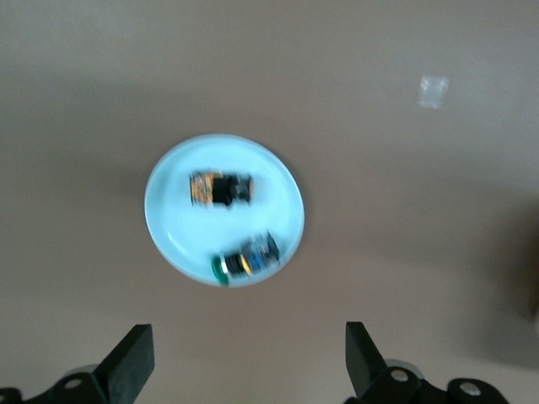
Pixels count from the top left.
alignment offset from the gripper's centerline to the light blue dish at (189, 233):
92 millimeters to the left, then 6 millimeters up
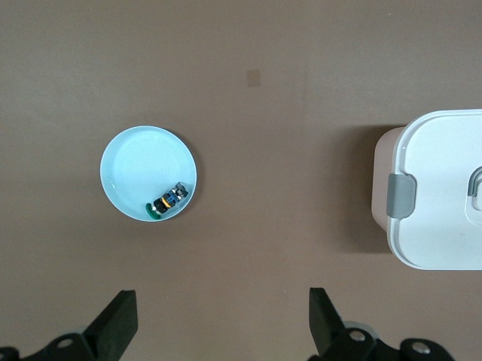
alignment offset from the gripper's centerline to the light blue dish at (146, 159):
178 millimeters to the left, then 73 millimeters up
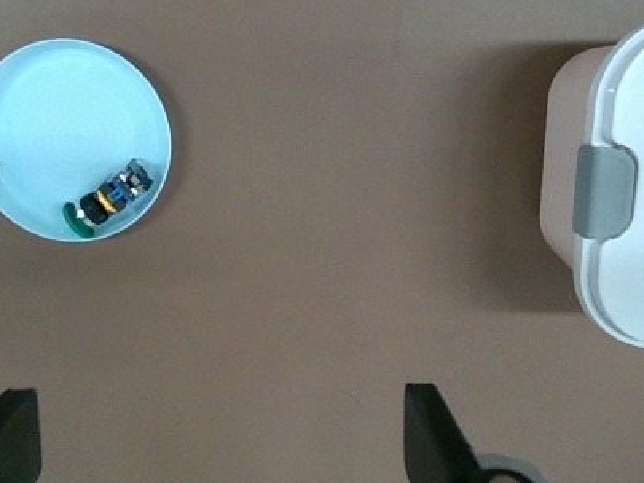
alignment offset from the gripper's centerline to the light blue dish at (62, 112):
175 millimeters to the left, then 73 millimeters up
